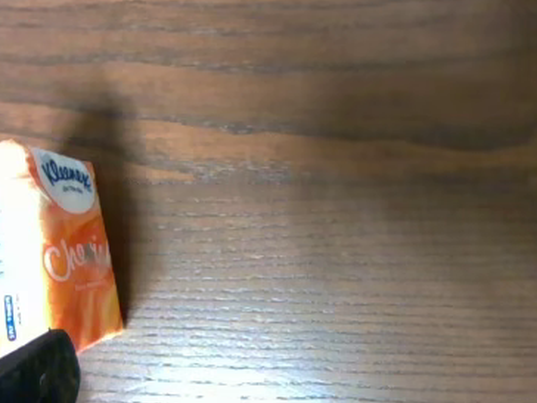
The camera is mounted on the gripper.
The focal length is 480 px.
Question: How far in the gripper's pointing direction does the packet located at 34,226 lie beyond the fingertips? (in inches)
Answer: 2.5

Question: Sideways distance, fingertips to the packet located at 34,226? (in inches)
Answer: left by 3.5

